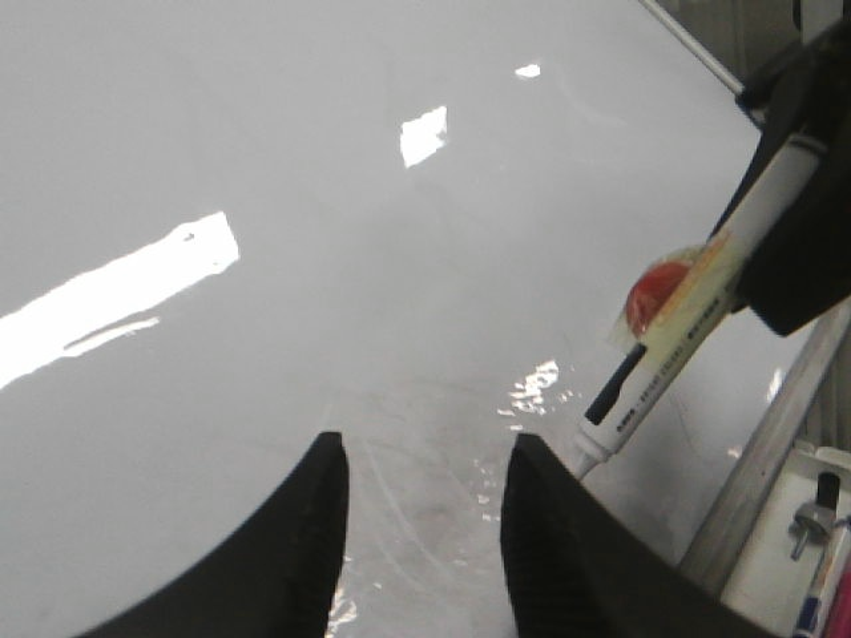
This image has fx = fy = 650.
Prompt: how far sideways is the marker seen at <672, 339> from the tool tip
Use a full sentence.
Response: The off-center distance of the marker seen at <672, 339> from the gripper centerline is 75mm right.

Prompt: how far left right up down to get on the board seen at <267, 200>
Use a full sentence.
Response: The end effector points straight at the board seen at <267, 200> after shifting 72mm left and 4mm up.

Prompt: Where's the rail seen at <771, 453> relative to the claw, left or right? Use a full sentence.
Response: With respect to the fingers, the rail seen at <771, 453> is located on the right.

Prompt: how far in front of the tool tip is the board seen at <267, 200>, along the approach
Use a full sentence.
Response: The forward distance from the fingertips along the approach axis to the board seen at <267, 200> is 211mm.

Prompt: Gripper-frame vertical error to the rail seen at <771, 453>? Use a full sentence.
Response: The up/down offset of the rail seen at <771, 453> from the tool axis, in the gripper's frame, is 137mm down.

